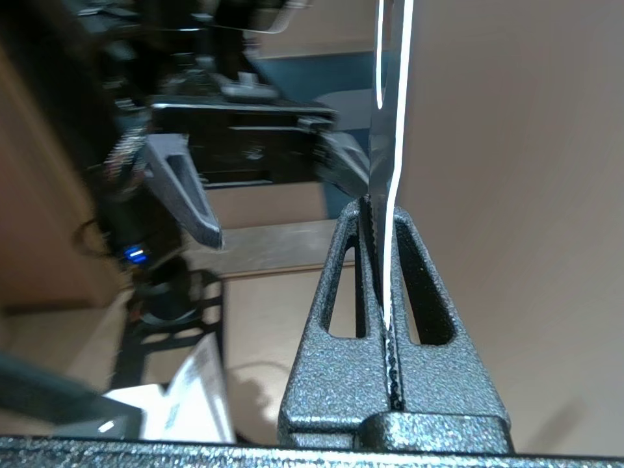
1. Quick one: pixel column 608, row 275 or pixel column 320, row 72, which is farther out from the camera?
pixel column 320, row 72
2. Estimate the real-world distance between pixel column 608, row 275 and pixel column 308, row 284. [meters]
1.050
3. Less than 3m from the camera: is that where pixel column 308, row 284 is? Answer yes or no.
Yes
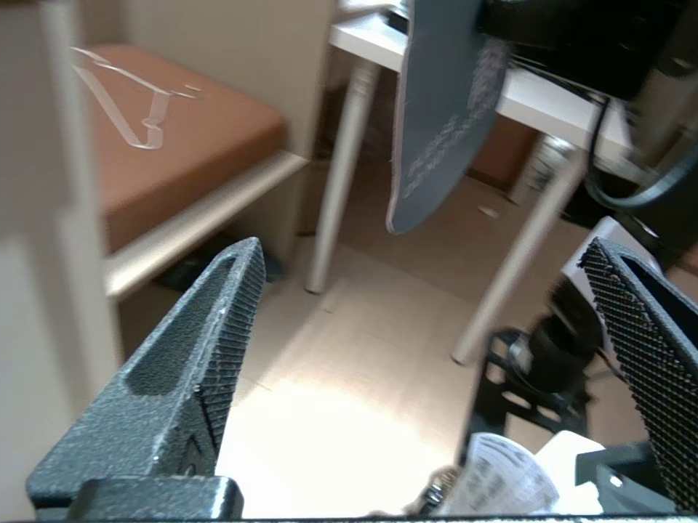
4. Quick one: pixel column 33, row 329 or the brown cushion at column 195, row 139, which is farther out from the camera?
brown cushion at column 195, row 139
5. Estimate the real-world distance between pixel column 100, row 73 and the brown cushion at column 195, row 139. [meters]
0.287
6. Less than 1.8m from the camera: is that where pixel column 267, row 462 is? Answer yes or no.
Yes
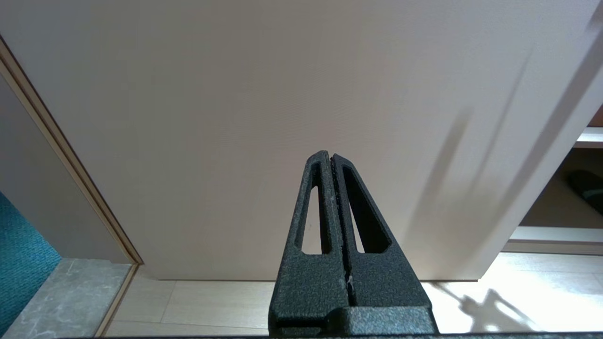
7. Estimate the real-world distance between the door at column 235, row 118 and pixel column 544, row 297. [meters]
0.960
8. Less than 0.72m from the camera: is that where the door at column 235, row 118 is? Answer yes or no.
Yes
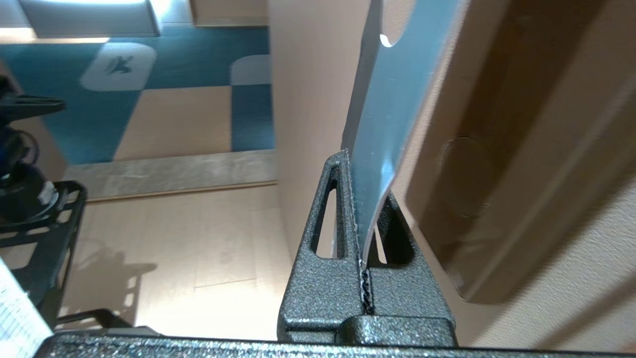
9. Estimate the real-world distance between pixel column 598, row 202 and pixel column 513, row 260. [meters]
0.040
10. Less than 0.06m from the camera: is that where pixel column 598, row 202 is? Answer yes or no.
No
